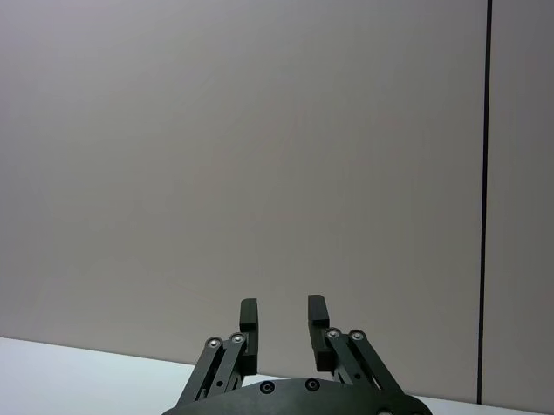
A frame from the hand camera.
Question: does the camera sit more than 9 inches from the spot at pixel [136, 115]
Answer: yes

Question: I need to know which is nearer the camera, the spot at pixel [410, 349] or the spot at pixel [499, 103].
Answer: the spot at pixel [499, 103]

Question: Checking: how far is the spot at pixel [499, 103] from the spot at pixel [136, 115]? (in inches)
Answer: 17.4 inches

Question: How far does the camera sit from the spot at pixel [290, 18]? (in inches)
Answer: 15.3 inches

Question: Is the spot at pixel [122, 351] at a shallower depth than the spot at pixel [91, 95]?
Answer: no

